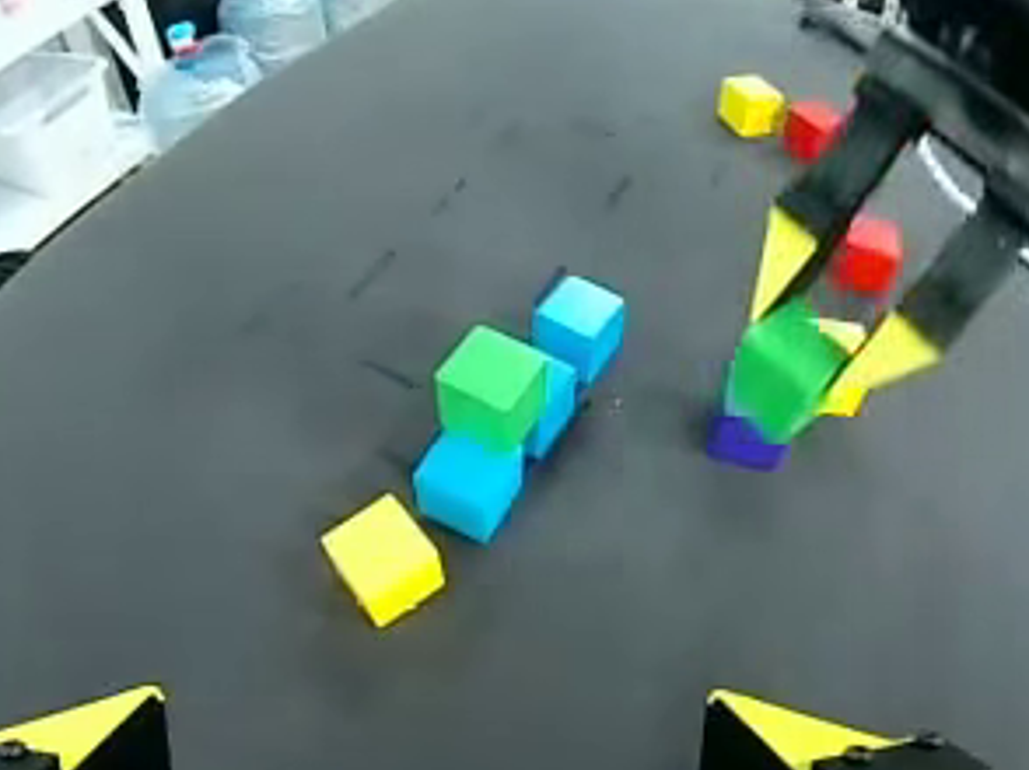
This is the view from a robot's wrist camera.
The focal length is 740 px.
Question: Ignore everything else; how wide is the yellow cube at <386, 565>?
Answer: Approximately 3.1 centimeters

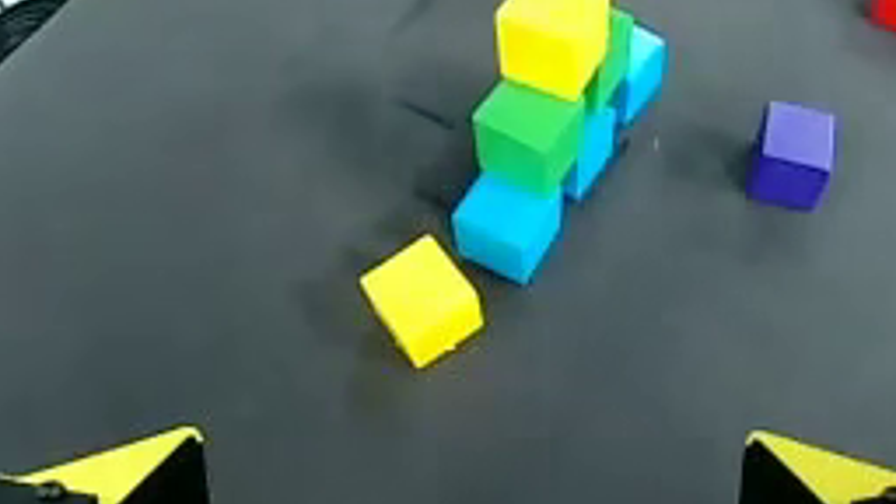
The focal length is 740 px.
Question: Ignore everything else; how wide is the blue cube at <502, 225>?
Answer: Approximately 3.6 centimeters

